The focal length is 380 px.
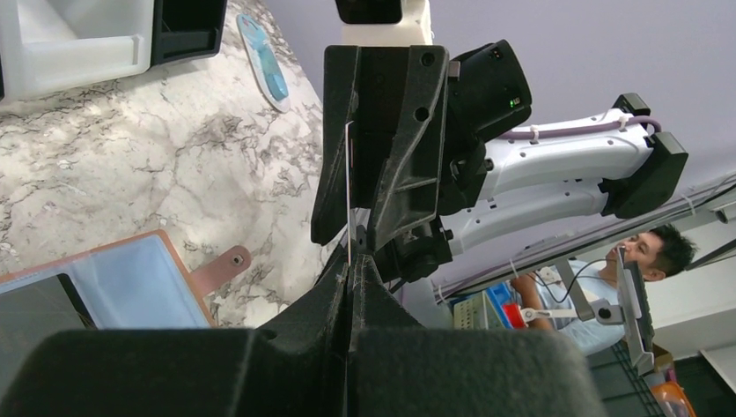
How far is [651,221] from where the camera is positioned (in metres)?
0.686

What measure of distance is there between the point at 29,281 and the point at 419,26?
25.6cm

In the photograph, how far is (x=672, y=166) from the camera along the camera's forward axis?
1.243 feet

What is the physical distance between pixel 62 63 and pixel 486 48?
0.286m

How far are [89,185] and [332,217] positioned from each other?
0.185 m

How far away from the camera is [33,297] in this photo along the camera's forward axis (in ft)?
0.645

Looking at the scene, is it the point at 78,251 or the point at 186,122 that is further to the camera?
the point at 186,122

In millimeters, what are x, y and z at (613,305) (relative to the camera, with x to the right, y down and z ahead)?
(515, 204, 787)

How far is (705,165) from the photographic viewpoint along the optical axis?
0.678m

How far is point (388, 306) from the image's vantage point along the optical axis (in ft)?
0.297

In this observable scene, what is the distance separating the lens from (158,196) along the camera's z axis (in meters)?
0.306

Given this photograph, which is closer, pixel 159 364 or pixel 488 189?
pixel 159 364

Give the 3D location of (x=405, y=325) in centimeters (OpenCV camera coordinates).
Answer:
(0.8, 2.4, 7.8)

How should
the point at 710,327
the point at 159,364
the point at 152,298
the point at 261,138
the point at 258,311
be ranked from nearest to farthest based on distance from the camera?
1. the point at 159,364
2. the point at 152,298
3. the point at 258,311
4. the point at 261,138
5. the point at 710,327

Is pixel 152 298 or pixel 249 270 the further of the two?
pixel 249 270

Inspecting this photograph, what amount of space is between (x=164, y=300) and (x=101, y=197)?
8.3 cm

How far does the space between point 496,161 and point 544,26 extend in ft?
1.371

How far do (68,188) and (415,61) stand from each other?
233mm

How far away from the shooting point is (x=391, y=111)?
0.768 feet

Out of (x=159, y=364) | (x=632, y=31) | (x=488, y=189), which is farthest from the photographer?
(x=632, y=31)

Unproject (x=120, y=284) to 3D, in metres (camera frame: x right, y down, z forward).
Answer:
(-0.157, 0.048, 0.240)

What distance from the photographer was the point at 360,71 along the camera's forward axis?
0.230 m

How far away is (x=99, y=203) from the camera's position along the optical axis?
25.9 centimetres
